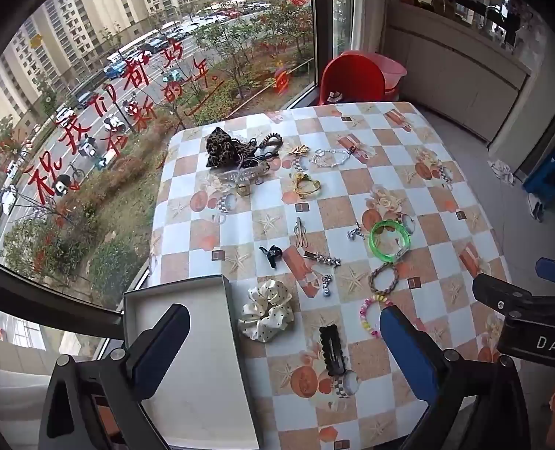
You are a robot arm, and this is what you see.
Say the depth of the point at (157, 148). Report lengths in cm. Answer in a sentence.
The estimated depth of the point at (157, 148) from the camera is 62.4 cm.
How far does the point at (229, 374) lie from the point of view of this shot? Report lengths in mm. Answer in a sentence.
The camera is separated from the point at (229, 374) by 296 mm.
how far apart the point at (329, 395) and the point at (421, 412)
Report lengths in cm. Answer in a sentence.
Going straight from the point at (329, 395) to the point at (421, 412) covers 17.6 cm.
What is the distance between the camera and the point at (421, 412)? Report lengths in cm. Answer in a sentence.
The camera is separated from the point at (421, 412) by 21.8 cm.
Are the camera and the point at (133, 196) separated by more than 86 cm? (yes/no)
No.
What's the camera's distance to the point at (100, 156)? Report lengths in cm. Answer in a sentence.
Seen from the camera, the point at (100, 156) lies at a depth of 45.4 cm.
